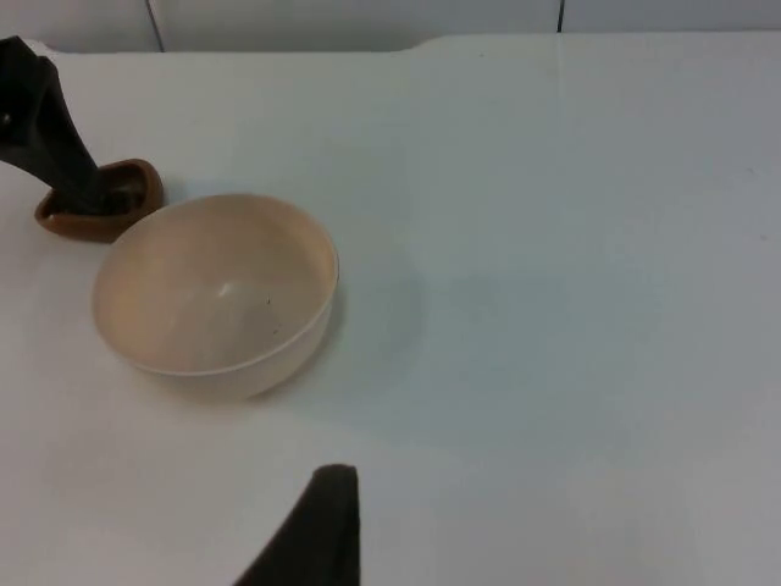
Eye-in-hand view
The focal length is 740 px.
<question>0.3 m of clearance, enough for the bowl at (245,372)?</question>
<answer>Yep.</answer>
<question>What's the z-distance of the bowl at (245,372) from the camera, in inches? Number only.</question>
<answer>16.0</answer>
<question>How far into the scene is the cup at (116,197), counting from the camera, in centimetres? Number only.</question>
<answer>57.0</answer>
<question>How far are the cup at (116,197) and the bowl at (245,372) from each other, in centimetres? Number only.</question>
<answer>24.2</answer>
